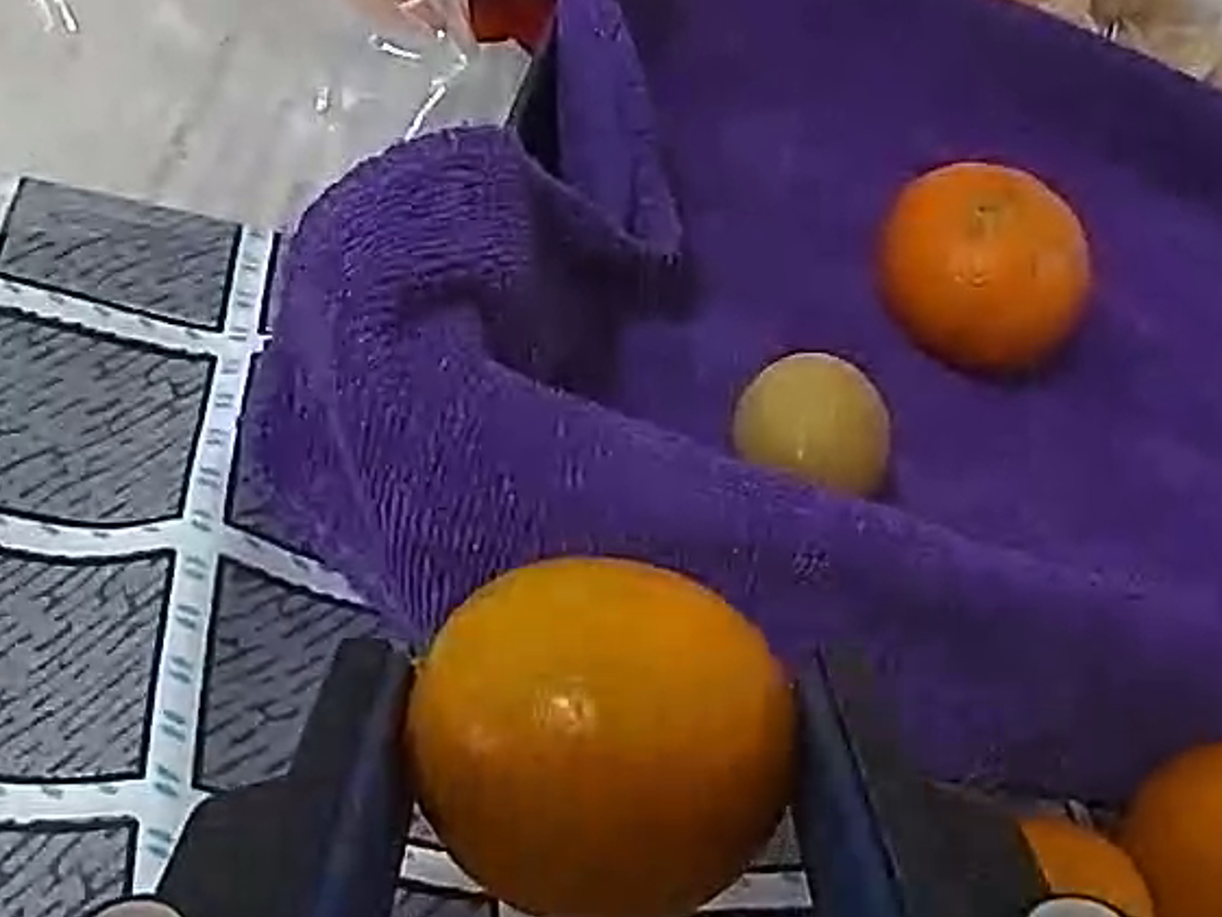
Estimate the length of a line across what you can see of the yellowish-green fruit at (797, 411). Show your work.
Real size ≈ 2.3 cm
Endpoints: (741, 393), (890, 442)
Size in pixels = √((890 − 741)² + (442 − 393)²) = 157 px
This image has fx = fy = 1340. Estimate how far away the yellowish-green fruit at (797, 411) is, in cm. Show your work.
Depth = focal length × real size / size in pixels = 1340 × 2.3 / 157 = 19.6 cm
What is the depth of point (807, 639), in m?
0.159
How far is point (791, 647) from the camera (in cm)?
16.0
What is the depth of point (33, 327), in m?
0.183
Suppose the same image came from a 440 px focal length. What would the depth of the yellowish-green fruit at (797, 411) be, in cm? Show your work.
Depth = focal length × real size / size in pixels = 440 × 2.3 / 157 = 6.4 cm
